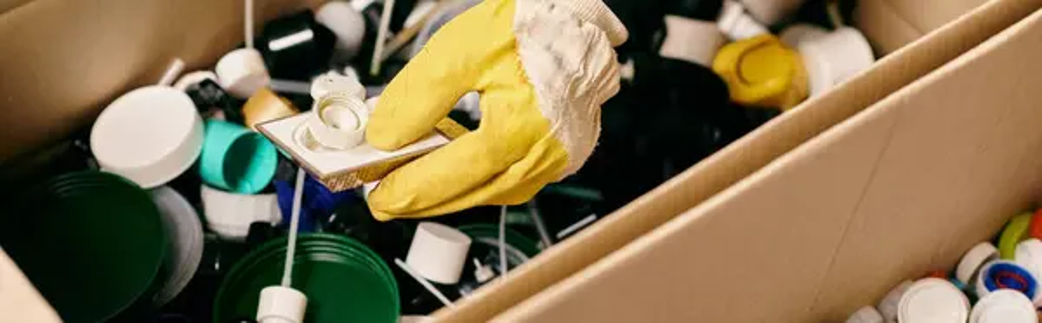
Measured in 3D, the distance from the plastic bottle cap at (148,136) to the yellow plastic cap at (763,72) is 0.395 meters.
The camera depth at the yellow plastic cap at (763,72) is 0.985 meters.
The surface at (330,266) sits 0.853 meters from the camera.
The plastic bottle cap at (148,136) has a depth from the camera of 0.872 meters.
The range from the camera to the surface at (441,200) is 0.728 meters.
Measured point to point, the surface at (330,266) and the surface at (441,200) are 0.148 meters apart.
